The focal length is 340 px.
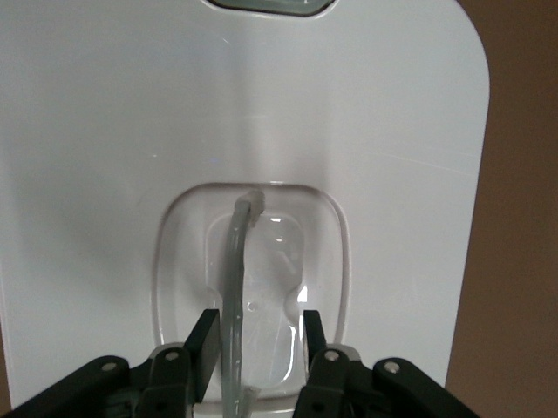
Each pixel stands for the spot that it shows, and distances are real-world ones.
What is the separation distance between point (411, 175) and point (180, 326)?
0.467 feet

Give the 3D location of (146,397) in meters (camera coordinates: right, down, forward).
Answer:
(-0.036, 0.049, 0.089)

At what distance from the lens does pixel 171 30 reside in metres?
0.141

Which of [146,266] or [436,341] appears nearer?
[146,266]

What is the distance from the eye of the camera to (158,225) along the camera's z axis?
0.527 feet

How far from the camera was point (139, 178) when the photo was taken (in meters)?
0.153

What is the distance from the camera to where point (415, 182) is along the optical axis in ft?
0.567

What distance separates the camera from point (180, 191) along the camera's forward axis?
15.7 centimetres

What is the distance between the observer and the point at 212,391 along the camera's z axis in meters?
0.184

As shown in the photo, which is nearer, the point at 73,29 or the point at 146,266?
the point at 73,29

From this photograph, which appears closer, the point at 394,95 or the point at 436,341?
the point at 394,95

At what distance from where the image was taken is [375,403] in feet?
0.342

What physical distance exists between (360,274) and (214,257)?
0.077 meters

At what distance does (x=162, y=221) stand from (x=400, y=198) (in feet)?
0.391

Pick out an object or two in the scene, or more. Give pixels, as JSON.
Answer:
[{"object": "clear recessed handle", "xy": [236, 279]}]

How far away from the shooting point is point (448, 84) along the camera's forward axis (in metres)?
0.162

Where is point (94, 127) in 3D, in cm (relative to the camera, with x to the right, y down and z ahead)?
(-8.1, -3.7, 14.6)

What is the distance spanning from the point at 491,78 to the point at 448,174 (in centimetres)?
5.1
